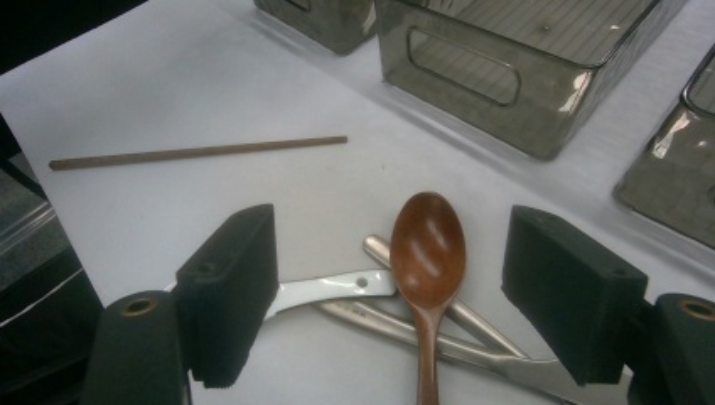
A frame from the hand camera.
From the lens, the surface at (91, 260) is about 25.2 centimeters away.
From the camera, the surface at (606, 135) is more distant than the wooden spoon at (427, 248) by 5.1 centimeters.
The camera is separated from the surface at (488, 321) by 19.5 centimeters.
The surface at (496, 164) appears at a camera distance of 24.7 centimeters.
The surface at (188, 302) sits 6.6 centimeters from the camera.
